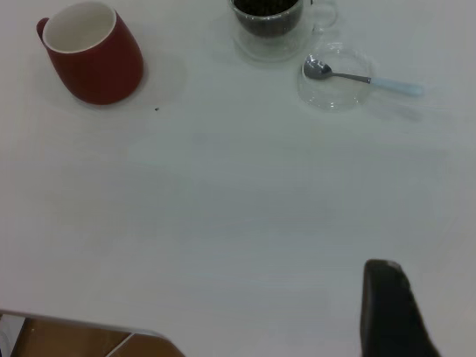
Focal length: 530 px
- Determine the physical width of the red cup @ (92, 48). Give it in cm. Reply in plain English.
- Roughly 8.8 centimeters.
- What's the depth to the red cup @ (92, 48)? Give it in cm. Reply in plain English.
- 54.6 centimeters from the camera.
